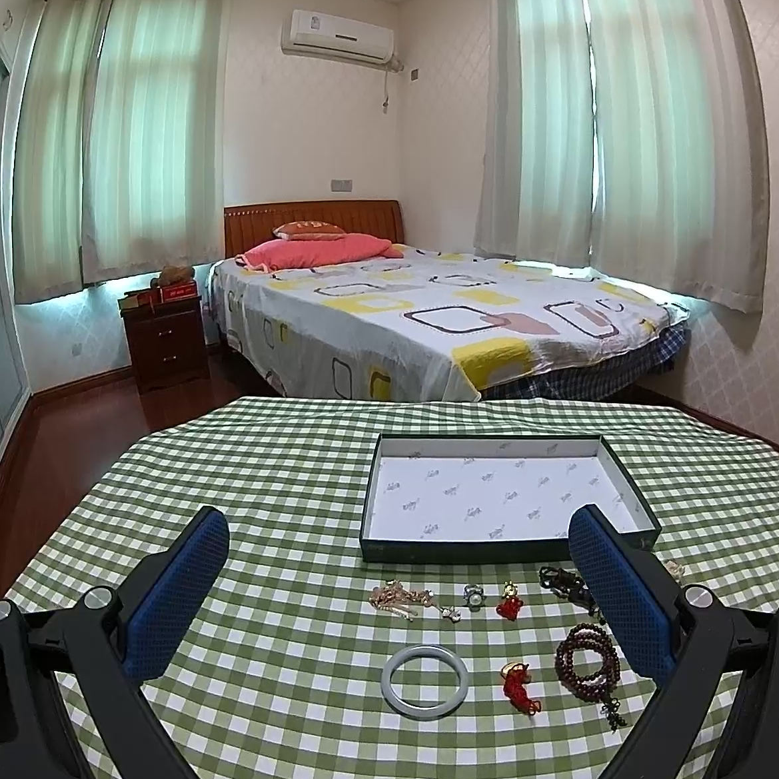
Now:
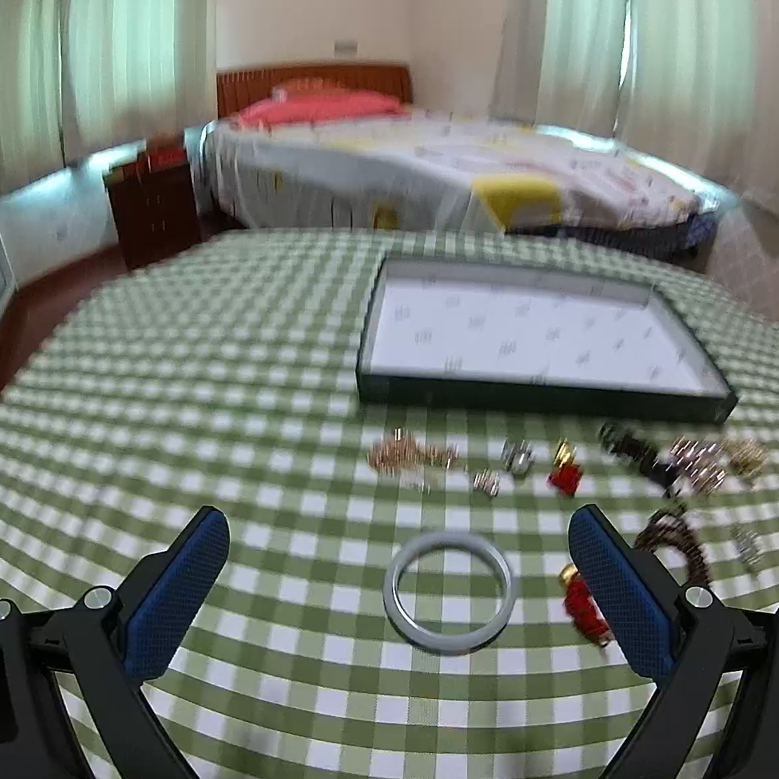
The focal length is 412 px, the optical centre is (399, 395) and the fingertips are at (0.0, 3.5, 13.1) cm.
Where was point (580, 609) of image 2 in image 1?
[513, 692]
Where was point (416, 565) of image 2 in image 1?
[402, 667]
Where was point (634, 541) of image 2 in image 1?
[556, 648]
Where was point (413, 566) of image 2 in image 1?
[401, 667]
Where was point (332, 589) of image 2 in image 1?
[347, 682]
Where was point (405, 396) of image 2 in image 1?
[395, 557]
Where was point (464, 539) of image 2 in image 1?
[435, 650]
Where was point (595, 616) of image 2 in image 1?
[525, 695]
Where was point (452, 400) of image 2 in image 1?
[428, 558]
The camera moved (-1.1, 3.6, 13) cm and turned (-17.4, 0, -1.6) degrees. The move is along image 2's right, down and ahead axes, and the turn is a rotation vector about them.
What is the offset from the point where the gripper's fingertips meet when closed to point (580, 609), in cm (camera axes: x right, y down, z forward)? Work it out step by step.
Match in image 1: (513, 692)
Lens distortion: significant, but it mostly cancels in the depth
Corrected for the turn = (513, 692) rotated by (17.4, 0, 1.6) degrees = (491, 534)
Parallax in x = 491 - 580 = -89 px
Pixels from centre = 491 - 399 = 92 px
Depth = (focal length * move right - pixels from centre * move ahead) / parallax = (412 * (-1.1) - 92 * 13) / (-89) = (-453.2 - 1196) / (-89) = -1649.2 / (-89) = 18.5 cm
Right of the camera ~ 9.8 cm
Down from the camera ~ 11.6 cm
From the fingertips = (right, down, depth) - fingertips = (9.8, 11.6, 18.5) - (0.0, 3.5, 13.1) = (9.8, 8.1, 5.4) cm
Is that point where the fingertips would close? no
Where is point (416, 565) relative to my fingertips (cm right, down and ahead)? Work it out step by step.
Match in image 1: (402, 667)
Lens distortion: too large to triangulate
Estimated depth ~ 21.2 cm
Right of the camera ~ 0.9 cm
Down from the camera ~ 9.3 cm
From the fingertips = (right, down, depth) - fingertips = (0.9, 9.3, 21.2) - (0.0, 3.5, 13.1) = (0.9, 5.8, 8.1) cm
Is that point where the fingertips would close? no
